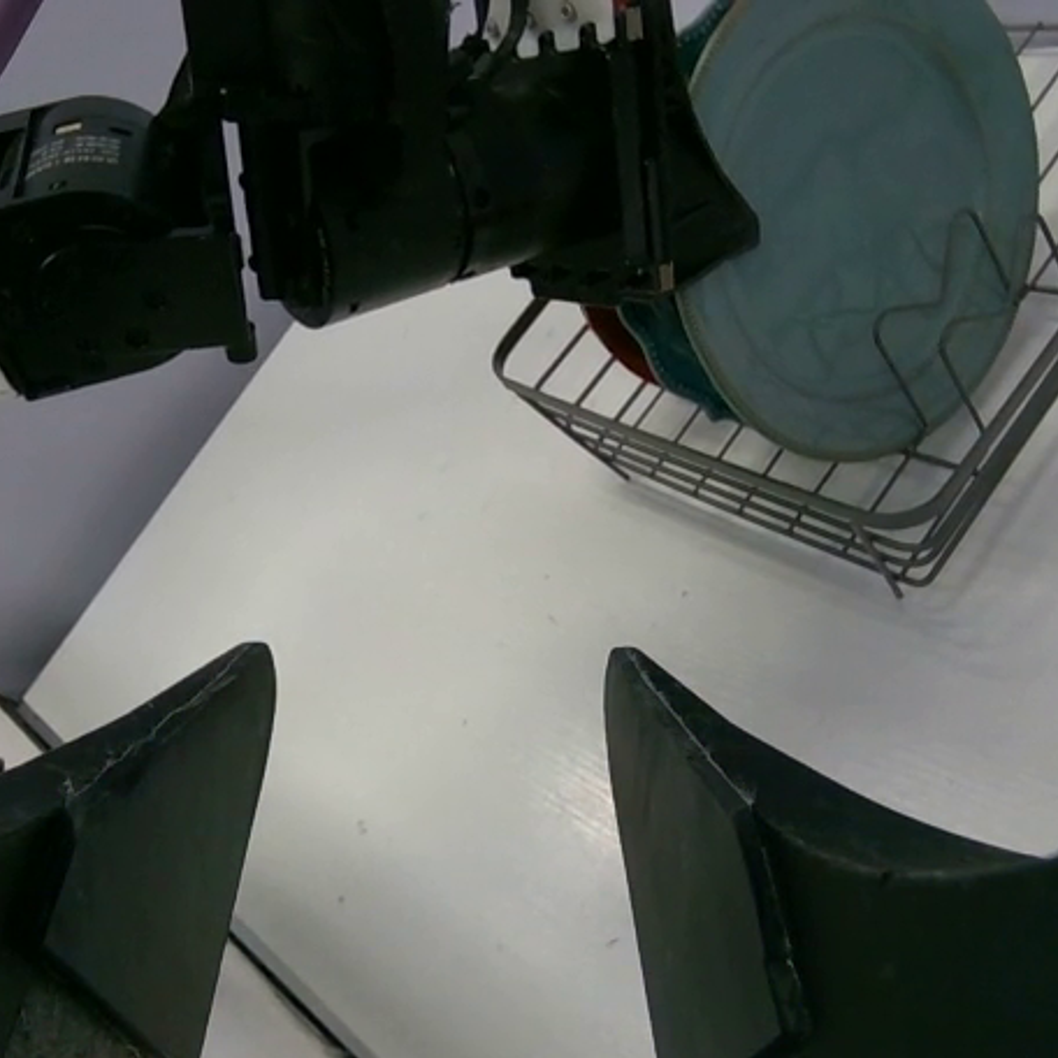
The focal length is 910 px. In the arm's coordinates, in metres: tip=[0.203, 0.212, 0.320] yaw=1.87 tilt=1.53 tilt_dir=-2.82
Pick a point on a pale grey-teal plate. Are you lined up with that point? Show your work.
Pale grey-teal plate: at (871, 121)
Where the gripper would land if lowered straight down: (856, 1002)
Gap right in the picture ≈ 0.119 m
Gap up in the picture ≈ 0.318 m
Picture right, in the arm's axes = (cos(yaw), sin(yaw)) = (cos(1.87), sin(1.87)) = (-0.295, 0.956)
Picture up, in the arm's axes = (-sin(yaw), cos(yaw)) = (-0.956, -0.295)
Move = gap right × picture right + gap up × picture up = 0.119 × (-0.295, 0.956) + 0.318 × (-0.956, -0.295) = (-0.339, 0.020) m
New position = tip + move = (0.203, 0.212) + (-0.339, 0.020) = (-0.136, 0.232) m
Length of the move = √((-0.339)² + 0.020²) = 0.340 m
Lined up (within 0.02 m)? 0.340 ≥ 0.02, so no
